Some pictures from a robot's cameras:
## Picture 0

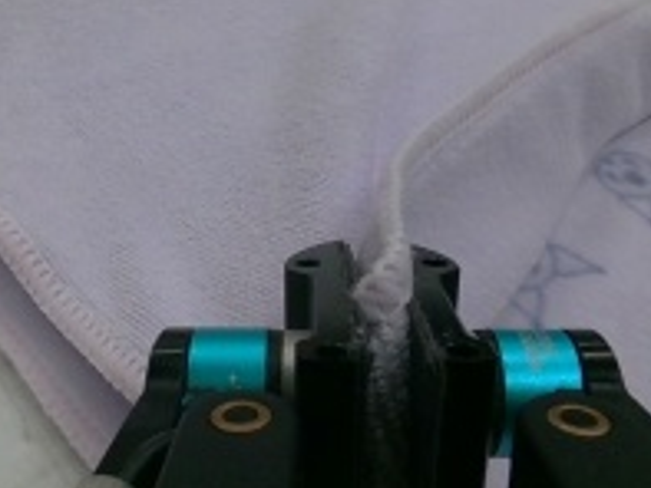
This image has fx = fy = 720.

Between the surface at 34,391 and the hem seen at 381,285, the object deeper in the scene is the surface at 34,391.
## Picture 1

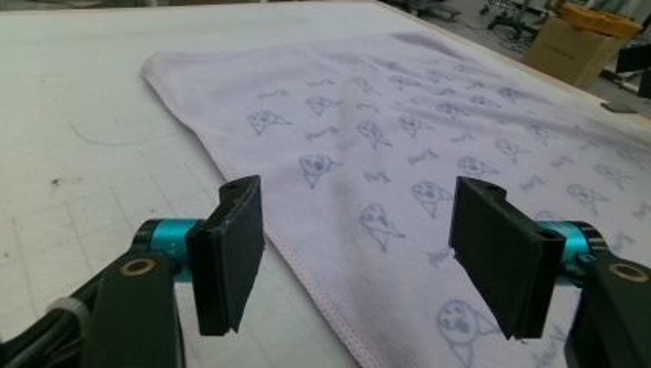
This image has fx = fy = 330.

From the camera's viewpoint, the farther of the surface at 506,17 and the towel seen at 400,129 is the surface at 506,17.
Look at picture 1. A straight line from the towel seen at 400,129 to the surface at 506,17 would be 3.74 m long.
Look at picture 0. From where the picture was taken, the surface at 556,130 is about 0.19 m away.
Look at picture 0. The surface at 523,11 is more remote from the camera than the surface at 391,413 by 0.16 m.
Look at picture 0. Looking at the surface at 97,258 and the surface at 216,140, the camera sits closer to the surface at 97,258.
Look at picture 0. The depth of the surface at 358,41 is 0.22 m.
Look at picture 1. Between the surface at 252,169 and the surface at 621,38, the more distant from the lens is the surface at 621,38.
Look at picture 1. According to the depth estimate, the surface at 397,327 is 0.14 m from the camera.
